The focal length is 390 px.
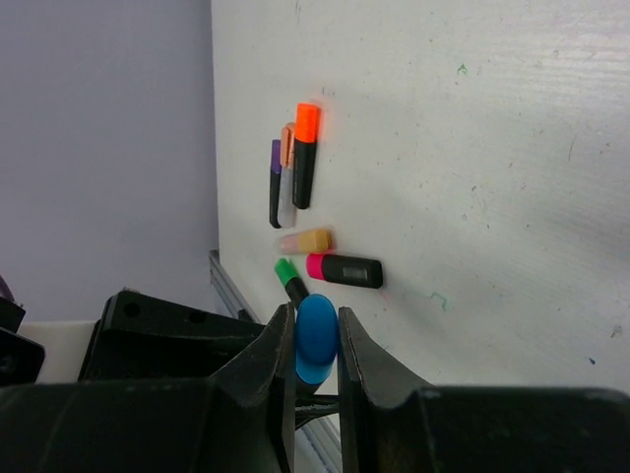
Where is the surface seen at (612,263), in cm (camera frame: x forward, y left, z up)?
(17.1, -13.0, -0.9)

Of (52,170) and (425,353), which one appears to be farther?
(52,170)

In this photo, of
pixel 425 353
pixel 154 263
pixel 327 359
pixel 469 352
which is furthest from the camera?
pixel 154 263

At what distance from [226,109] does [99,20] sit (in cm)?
22.0

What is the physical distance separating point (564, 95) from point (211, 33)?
61.9cm

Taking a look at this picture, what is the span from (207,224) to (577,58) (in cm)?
69.7

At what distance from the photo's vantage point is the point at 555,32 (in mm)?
177

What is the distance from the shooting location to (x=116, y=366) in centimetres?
19.3

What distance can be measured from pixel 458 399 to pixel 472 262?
0.726 ft

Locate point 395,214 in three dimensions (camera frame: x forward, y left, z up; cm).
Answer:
(29.4, -5.5, 2.1)

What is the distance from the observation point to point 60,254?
65.9 cm

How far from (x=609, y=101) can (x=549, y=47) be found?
4.0 cm

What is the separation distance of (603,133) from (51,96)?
0.68m

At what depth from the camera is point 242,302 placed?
66.8 centimetres

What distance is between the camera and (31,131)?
0.57 metres

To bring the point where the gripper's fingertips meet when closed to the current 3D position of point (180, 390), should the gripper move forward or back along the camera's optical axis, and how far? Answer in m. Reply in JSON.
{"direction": "back", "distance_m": 0.116}

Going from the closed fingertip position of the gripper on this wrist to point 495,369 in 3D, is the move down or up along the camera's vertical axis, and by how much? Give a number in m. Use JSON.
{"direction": "down", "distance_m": 0.059}

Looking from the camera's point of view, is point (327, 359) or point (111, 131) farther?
point (111, 131)

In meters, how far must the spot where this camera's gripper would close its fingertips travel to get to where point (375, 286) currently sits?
0.17

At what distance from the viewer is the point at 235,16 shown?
51.1 cm

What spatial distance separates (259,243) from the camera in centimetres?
55.9

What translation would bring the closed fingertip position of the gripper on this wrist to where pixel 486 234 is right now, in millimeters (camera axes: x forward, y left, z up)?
(77, -97, 23)

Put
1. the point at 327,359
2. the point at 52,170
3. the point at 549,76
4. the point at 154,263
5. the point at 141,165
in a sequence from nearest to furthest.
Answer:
the point at 327,359 → the point at 549,76 → the point at 52,170 → the point at 141,165 → the point at 154,263

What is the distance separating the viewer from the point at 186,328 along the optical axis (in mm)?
201

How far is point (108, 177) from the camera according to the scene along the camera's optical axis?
2.133 feet

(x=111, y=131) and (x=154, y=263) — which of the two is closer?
(x=111, y=131)

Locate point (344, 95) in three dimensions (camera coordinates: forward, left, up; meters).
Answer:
(0.327, -0.018, 0.125)
